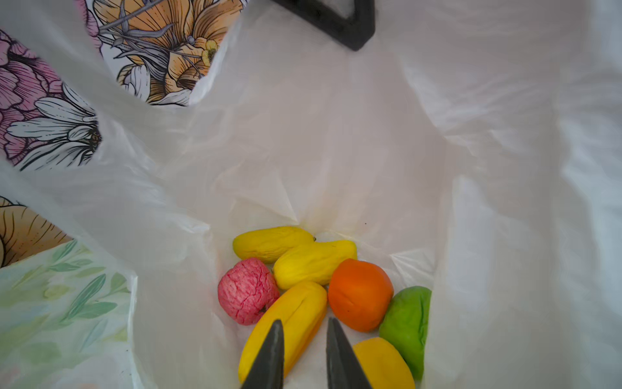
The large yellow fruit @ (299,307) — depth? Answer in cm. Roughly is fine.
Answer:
About 24 cm from the camera.
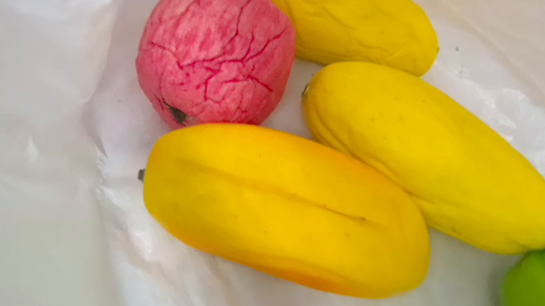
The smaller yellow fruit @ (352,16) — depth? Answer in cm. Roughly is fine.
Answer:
About 23 cm from the camera.
